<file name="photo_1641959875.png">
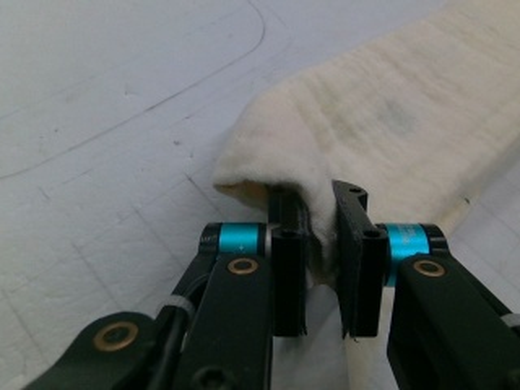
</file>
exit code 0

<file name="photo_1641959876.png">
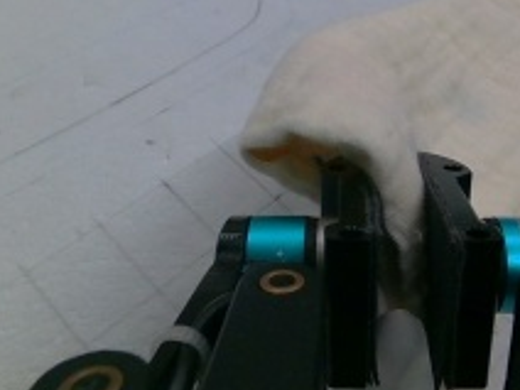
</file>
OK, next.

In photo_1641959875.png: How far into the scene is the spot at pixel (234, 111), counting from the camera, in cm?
Roughly 13.9 cm.

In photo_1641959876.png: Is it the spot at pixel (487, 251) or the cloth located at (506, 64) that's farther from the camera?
My answer is the cloth located at (506, 64).

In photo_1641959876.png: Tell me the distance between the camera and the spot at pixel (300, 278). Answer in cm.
7.2 cm or so.

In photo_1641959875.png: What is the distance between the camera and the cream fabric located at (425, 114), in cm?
Approximately 13.3 cm.

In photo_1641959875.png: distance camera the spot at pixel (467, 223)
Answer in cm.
I'd estimate 12.7 cm.

